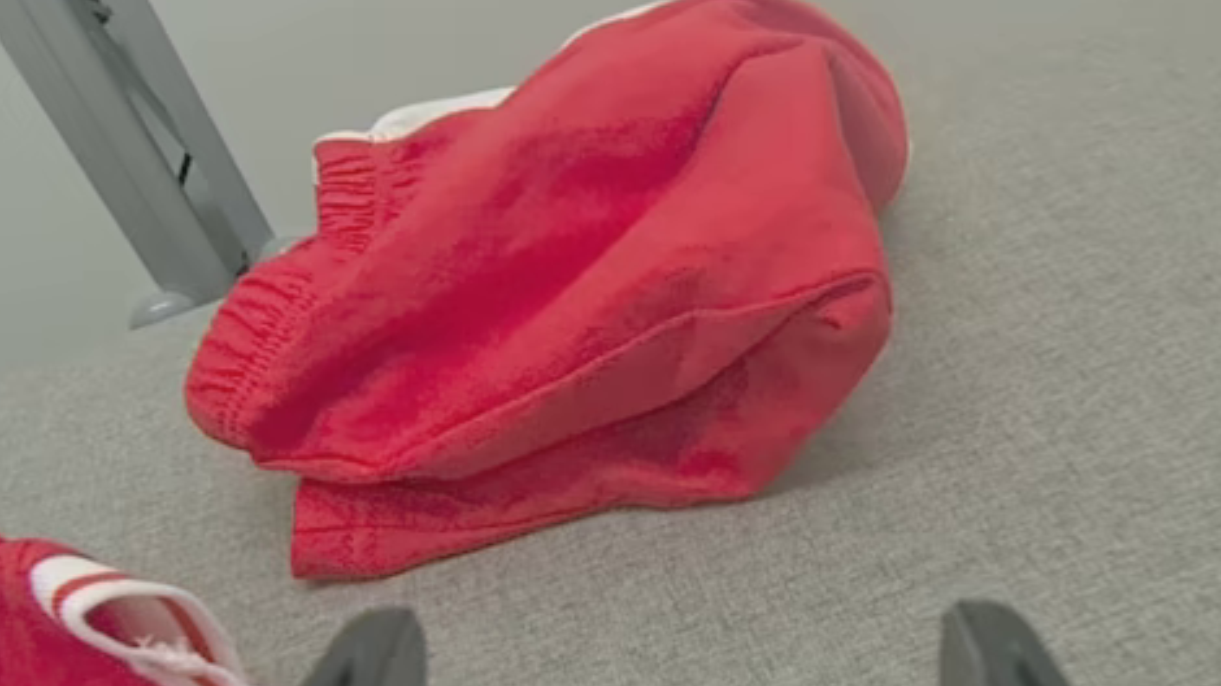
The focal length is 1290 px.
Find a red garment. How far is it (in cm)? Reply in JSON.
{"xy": [567, 328], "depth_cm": 22.7}
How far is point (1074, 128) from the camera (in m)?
0.338
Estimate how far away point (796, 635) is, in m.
0.218
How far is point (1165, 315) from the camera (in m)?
0.264
